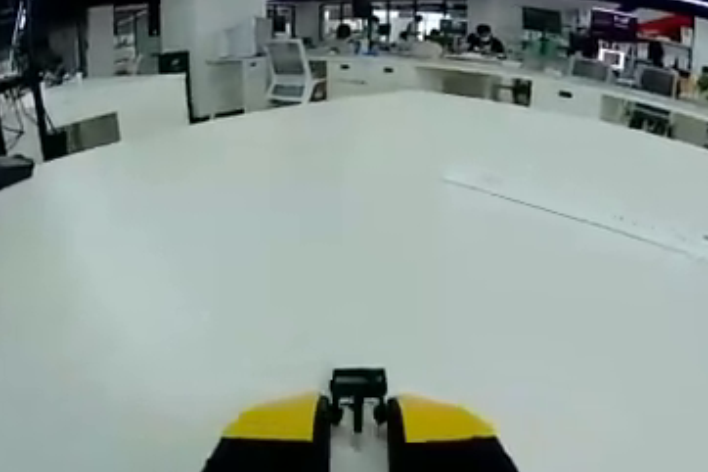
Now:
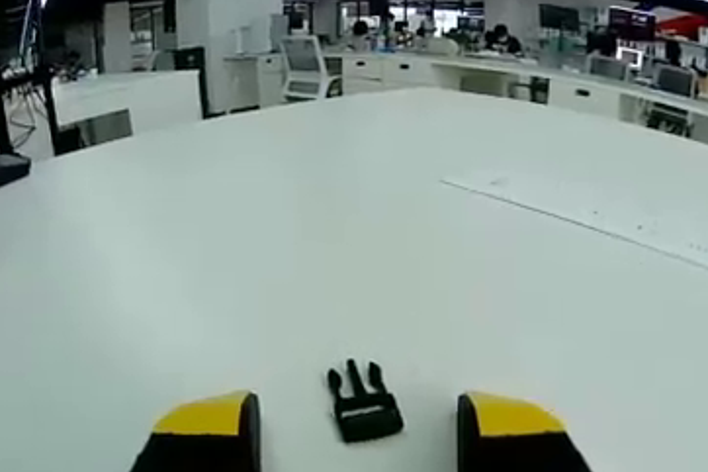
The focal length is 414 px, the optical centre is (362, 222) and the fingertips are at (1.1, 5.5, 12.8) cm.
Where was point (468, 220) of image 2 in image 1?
[460, 214]
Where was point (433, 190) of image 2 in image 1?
[422, 191]
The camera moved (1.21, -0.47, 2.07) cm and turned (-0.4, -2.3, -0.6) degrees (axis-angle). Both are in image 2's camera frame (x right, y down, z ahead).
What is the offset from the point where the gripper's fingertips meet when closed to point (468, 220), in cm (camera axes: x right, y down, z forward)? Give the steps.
In image 1: (460, 214)
Lens distortion: small
Without the rotation = (460, 214) rotated by (0.4, 2.3, 0.6) degrees = (478, 212)
Parallax in x = 478 - 468 = 10 px
Pixels from centre = 478 - 362 = 116 px
Depth = (focal length * move right - pixels from centre * move ahead) / parallax = (414 * 1.21 - 116 * 2.07) / 10 = (500.94 - 240.12) / 10 = 260.82 / 10 = 26.1 cm
Right of the camera = (x - centre x) * depth / focal length = (468 - 362) * 26.1 / 414 = 6.7 cm
Down from the camera = (y - centre y) * depth / focal length = (220 - 222) * 26.1 / 414 = -0.1 cm
From the fingertips = (right, down, depth) - fingertips = (6.7, -0.1, 26.1) - (1.1, 5.5, 12.8) = (5.6, -5.6, 13.3) cm
Is that point where the fingertips would close? no
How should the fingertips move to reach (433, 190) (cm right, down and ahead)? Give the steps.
In image 1: (422, 191)
Lens distortion: small
Without the rotation = (422, 191) rotated by (0.4, 2.3, 0.6) degrees = (439, 189)
Parallax in x = 439 - 433 = 6 px, too small to triangulate
Depth ~ 30.9 cm
Right of the camera = (x - centre x) * depth / focal length = (433 - 362) * 30.9 / 414 = 5.3 cm
Down from the camera = (y - centre y) * depth / focal length = (190 - 222) * 30.9 / 414 = -2.4 cm
From the fingertips = (right, down, depth) - fingertips = (5.3, -2.4, 30.9) - (1.1, 5.5, 12.8) = (4.2, -7.9, 18.1) cm
Is that point where the fingertips would close? no
